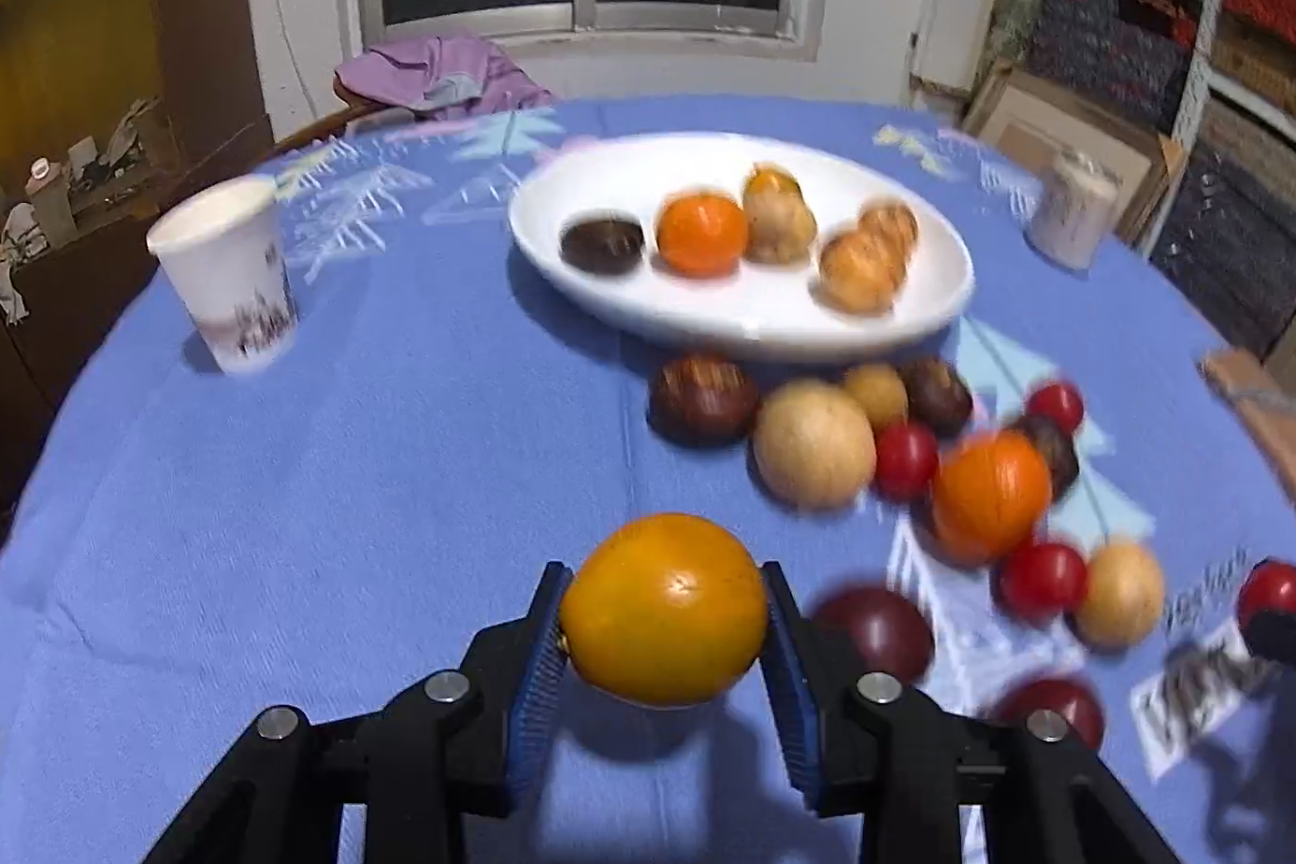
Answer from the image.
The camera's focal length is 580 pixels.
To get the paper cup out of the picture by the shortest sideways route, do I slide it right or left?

Left

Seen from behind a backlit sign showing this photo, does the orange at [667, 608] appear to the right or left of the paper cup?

Left

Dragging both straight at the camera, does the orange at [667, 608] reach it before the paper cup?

Yes

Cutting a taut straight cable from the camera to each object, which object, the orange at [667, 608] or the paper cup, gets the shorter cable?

The orange

